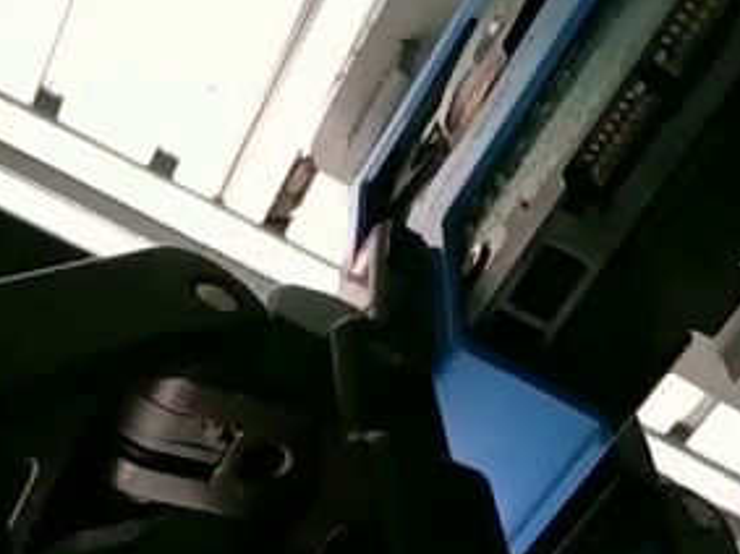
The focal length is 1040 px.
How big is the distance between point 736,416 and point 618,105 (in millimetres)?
266

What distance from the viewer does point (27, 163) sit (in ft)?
1.12

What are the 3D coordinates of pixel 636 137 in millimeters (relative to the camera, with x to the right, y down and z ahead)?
(31, -16, 121)

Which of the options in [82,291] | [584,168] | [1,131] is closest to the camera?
[82,291]

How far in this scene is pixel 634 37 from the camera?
12.6cm

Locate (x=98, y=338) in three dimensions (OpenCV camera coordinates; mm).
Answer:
(-25, 6, 97)

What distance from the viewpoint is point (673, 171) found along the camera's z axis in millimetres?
117

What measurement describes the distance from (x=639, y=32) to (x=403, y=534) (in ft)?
0.23

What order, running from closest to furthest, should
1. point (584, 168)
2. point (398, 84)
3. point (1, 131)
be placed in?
point (584, 168) → point (398, 84) → point (1, 131)

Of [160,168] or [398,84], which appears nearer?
[398,84]

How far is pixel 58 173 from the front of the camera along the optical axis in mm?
342

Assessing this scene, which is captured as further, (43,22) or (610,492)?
(43,22)

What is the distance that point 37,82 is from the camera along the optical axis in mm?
330

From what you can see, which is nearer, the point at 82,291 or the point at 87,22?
the point at 82,291

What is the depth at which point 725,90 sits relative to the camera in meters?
0.11

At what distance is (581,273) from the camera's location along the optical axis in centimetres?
12.3

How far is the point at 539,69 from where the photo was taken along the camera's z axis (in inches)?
5.88

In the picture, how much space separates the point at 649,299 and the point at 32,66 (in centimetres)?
25.5

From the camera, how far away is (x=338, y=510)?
0.312ft

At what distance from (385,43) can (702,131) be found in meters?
0.21

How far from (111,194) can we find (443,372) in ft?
0.80

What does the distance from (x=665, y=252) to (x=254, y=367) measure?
0.05m

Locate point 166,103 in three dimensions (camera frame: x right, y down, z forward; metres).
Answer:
(-0.063, -0.053, 0.330)
